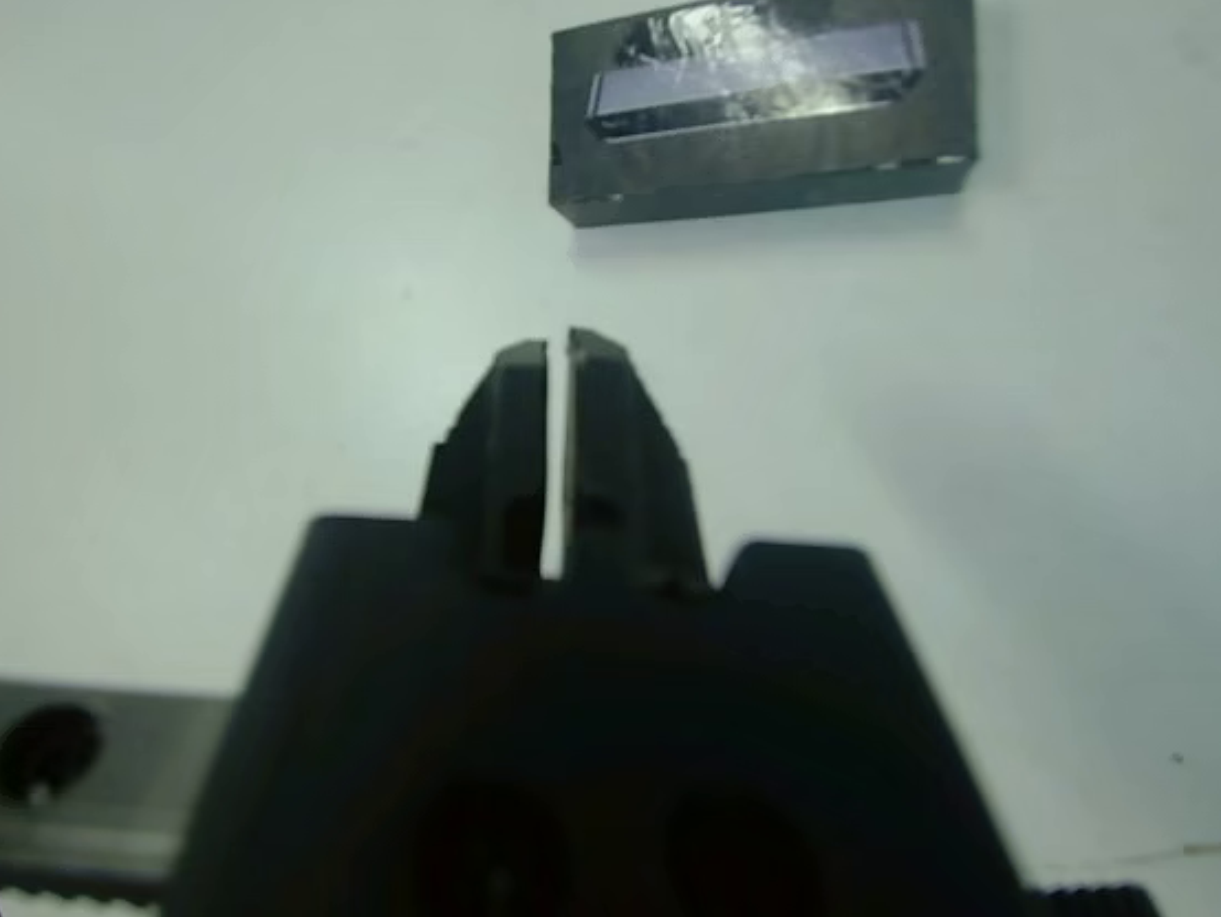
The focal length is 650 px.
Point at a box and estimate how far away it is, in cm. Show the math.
Location: (812, 91)
Edges: (551, 112), (974, 71)
Size in pixels = √((974 − 551)² + (112 − 71)²) = 425 px
True size ≈ 11.7 cm
Distance = focal length × true size / size in pixels = 650 × 11.7 / 425 = 17.9 cm
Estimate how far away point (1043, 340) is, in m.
0.18
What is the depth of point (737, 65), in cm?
18.8
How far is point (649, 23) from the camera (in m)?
0.20
